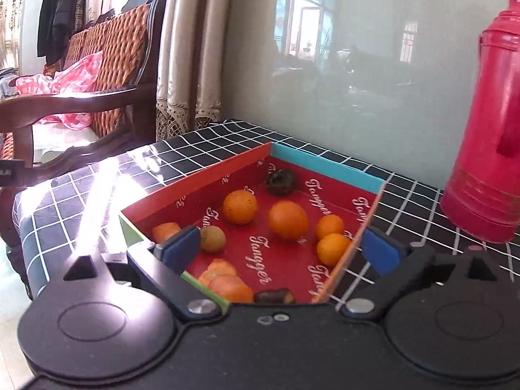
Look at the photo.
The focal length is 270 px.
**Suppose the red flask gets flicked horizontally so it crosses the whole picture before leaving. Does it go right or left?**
left

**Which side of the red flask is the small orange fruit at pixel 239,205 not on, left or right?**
right

